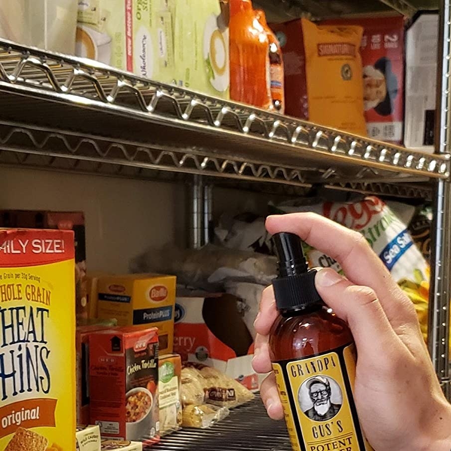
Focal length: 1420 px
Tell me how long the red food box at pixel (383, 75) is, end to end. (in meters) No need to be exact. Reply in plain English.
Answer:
Somewhere around 0.2 m.
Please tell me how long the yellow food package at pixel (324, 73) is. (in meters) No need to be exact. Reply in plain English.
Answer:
around 0.2 m
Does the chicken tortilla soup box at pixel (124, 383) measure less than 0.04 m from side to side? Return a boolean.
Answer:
False
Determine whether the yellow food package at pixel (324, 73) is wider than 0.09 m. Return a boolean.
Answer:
True
